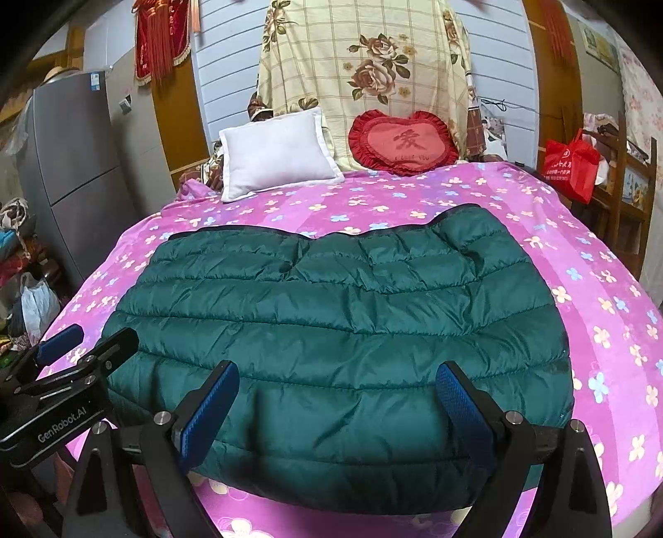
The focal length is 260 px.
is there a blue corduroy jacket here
no
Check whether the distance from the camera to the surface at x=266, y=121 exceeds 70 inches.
no
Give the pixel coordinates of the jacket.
x=339, y=315
